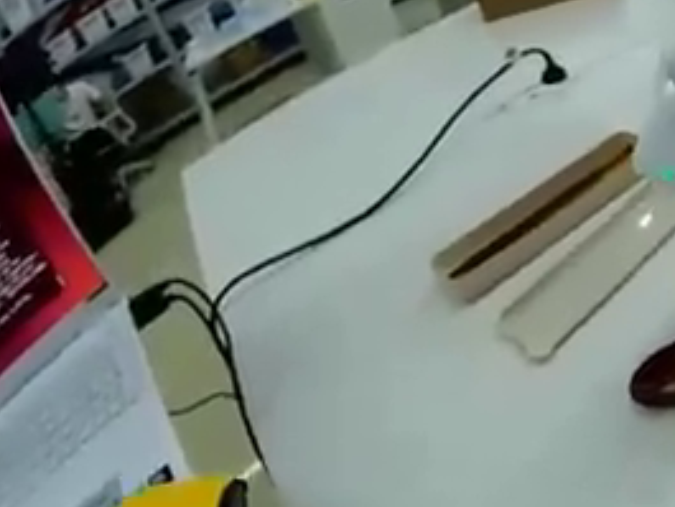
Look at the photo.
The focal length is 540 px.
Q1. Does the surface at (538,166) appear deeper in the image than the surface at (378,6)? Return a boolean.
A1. False

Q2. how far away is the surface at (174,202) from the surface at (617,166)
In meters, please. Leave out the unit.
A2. 3.53

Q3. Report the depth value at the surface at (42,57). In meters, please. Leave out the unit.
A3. 3.46

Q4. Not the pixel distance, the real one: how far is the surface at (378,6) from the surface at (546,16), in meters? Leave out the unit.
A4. 2.19

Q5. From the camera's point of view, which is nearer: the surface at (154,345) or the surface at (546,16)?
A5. surface at (546,16)

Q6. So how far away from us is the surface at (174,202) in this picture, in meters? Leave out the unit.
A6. 3.66

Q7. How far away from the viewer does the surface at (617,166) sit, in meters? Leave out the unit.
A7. 0.44

